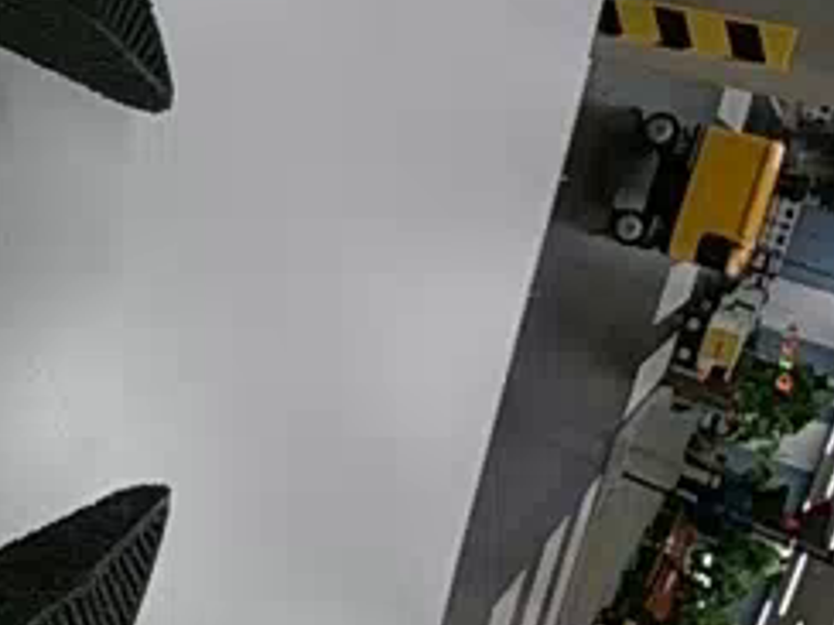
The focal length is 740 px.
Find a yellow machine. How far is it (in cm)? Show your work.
Position in the image: (740, 155)
Opposite edges: (705, 264), (749, 134)
Size in pixels = √((749 − 705)² + (264 − 134)²) = 137 px
Actual size ≈ 69.2 cm
Distance from the camera = focal length × actual size ÷ size in pixels = 740 × 69.2 ÷ 137 = 373.8 cm
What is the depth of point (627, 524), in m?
8.30
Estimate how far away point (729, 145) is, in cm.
380.0
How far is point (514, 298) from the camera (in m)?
0.53
